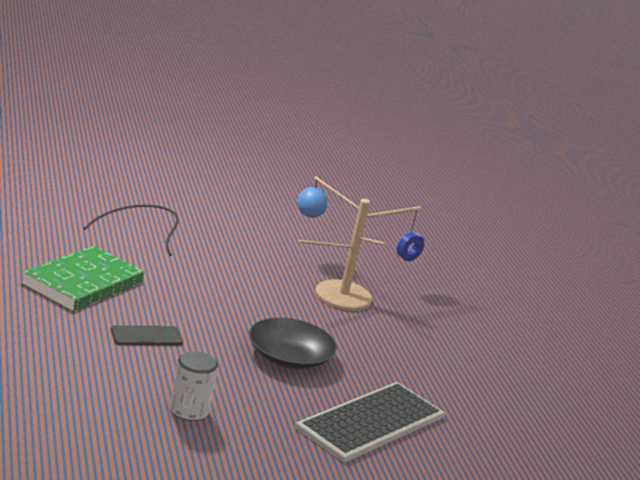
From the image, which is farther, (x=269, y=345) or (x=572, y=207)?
(x=572, y=207)

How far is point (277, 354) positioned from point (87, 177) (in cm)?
90.0

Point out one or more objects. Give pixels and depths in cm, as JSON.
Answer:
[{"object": "keyboard", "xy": [369, 421], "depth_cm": 248.3}, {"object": "ball", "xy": [312, 202], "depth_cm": 299.3}]

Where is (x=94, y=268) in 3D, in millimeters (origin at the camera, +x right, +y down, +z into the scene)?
(-487, 62, 2802)

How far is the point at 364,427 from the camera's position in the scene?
246.4 cm

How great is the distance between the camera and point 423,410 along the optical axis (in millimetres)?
2560

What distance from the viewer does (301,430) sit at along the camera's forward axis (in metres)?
2.428

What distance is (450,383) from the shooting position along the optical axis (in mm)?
2714

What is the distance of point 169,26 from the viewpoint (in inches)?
183.37

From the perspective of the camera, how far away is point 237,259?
3.046 m

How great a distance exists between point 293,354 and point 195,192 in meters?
0.805

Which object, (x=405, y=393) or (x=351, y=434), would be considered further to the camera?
(x=405, y=393)

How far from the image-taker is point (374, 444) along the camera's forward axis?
2.422 meters

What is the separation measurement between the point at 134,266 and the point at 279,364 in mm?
449

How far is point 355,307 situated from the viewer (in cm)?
291.7

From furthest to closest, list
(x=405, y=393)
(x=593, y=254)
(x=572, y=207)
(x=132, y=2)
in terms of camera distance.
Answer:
(x=132, y=2) > (x=572, y=207) > (x=593, y=254) > (x=405, y=393)

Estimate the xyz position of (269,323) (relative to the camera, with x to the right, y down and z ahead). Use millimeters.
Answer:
(-106, 176, 2728)

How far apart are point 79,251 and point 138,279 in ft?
0.497
